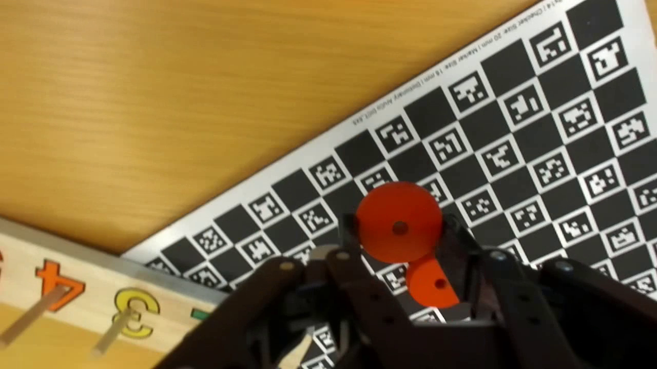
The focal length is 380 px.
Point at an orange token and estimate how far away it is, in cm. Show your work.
Position in the image: (398, 213)
Edge pixels: (395, 181), (404, 261)
Span in the image = √((404 - 395)² + (261 - 181)²) = 81 px
Actual span ≈ 3.5 cm
Depth = focal length · actual span / span in the image = 380 · 3.5 / 81 = 16.4 cm
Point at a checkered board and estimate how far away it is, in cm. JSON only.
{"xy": [516, 129], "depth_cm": 18.7}
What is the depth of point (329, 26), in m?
0.17
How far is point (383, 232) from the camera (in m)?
0.16
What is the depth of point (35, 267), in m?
0.21
